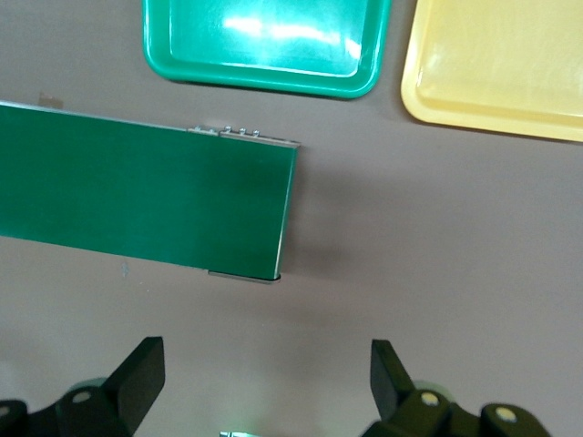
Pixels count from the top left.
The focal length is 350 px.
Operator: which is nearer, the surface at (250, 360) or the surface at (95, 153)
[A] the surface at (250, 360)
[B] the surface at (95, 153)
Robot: [B]
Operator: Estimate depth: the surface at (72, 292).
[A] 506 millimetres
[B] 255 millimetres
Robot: [A]
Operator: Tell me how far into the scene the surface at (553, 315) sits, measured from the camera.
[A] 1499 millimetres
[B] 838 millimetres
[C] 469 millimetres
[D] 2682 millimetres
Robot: [C]
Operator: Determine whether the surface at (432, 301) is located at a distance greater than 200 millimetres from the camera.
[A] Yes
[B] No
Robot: [A]
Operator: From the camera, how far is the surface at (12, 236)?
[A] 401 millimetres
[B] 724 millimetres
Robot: [A]
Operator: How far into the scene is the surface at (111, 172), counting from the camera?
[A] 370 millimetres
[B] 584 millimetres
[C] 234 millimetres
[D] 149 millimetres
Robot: [A]
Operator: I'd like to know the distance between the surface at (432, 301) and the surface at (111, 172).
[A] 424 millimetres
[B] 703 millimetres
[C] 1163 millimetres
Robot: [A]
